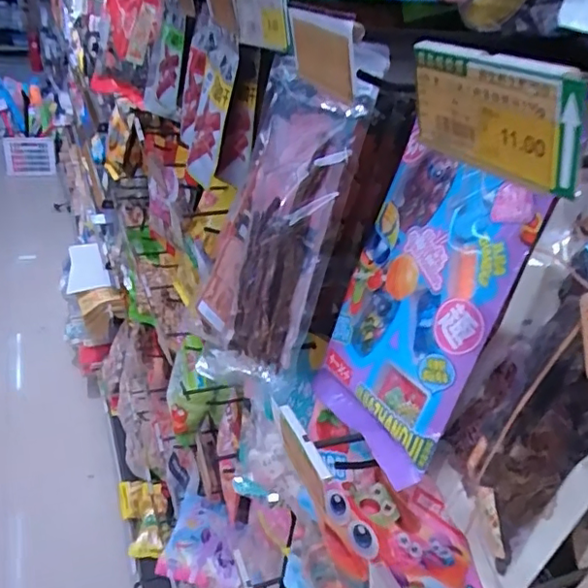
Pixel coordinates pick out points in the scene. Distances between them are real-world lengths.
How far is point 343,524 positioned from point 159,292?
0.898m

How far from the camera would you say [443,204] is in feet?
1.385

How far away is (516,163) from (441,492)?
0.296 metres

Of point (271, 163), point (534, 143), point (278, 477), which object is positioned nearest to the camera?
point (534, 143)

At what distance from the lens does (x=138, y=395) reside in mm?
1702

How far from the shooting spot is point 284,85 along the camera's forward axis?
47.9cm

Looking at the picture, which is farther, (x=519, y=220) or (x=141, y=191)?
(x=141, y=191)

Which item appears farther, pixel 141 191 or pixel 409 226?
pixel 141 191

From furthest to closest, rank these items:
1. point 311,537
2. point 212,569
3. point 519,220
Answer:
point 212,569 → point 311,537 → point 519,220

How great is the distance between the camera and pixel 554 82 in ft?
0.607

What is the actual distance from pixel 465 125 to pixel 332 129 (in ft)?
0.746

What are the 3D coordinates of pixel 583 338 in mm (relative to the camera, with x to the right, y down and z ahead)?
(155, 24, 315)

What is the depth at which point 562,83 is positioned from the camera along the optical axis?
0.603 feet

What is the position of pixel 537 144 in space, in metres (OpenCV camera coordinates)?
(0.084, -0.052, 0.203)

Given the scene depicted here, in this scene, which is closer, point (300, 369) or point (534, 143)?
point (534, 143)

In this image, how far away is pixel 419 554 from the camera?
0.469 metres

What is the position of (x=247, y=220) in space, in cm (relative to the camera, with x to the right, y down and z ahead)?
(-4.0, -6.4, 51.6)

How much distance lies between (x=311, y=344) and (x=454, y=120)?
376 millimetres

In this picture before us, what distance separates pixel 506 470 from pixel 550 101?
0.769 feet

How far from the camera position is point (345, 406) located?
481 millimetres

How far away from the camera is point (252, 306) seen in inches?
19.23

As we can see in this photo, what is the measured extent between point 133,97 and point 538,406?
1.148 meters

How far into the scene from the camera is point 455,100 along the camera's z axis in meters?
0.235
